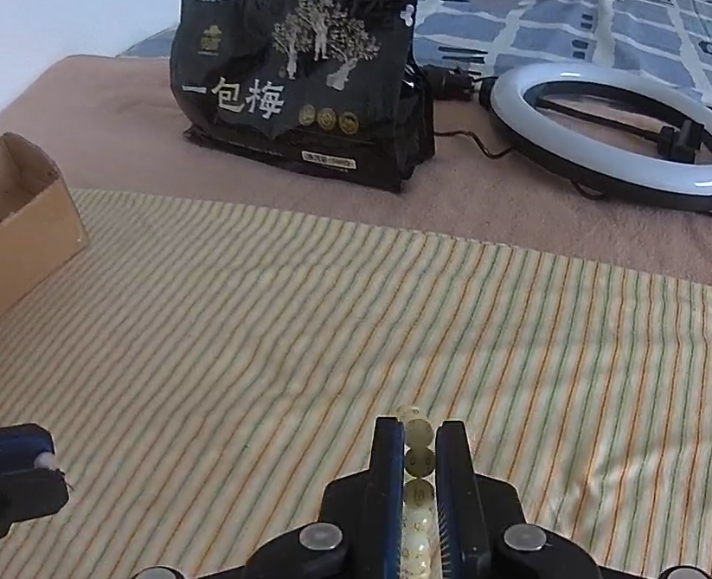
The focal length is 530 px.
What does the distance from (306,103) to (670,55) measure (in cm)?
62.3

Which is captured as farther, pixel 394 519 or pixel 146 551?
pixel 146 551

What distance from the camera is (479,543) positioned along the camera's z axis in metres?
0.08

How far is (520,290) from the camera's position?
30.7 cm

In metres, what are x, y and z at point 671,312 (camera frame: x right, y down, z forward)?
(0.191, 0.014, 0.283)

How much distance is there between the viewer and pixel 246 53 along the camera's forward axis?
40.1cm

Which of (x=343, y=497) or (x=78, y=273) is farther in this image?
(x=78, y=273)

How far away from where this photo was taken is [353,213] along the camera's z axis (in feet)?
1.25

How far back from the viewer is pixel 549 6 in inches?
31.46

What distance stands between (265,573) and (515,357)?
22.2 cm

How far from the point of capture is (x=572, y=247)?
33.6 centimetres

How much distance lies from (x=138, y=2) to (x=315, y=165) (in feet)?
2.14

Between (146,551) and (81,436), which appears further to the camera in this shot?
(81,436)

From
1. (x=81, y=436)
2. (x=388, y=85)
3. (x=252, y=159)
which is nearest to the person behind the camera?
(x=81, y=436)

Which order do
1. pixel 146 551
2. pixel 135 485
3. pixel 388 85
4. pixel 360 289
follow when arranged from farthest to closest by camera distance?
pixel 388 85 → pixel 360 289 → pixel 135 485 → pixel 146 551

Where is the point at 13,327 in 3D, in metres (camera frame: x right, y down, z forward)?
(-0.245, 0.026, 0.322)

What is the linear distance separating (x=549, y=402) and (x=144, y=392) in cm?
21.8

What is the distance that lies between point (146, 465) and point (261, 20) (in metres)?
0.33

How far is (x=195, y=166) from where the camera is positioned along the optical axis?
1.452 ft

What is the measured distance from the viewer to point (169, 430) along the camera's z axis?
0.851 ft

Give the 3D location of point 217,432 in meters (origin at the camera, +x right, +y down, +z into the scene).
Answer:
(-0.071, 0.071, 0.257)

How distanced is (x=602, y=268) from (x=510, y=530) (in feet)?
0.90

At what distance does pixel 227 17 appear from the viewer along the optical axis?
0.40 m
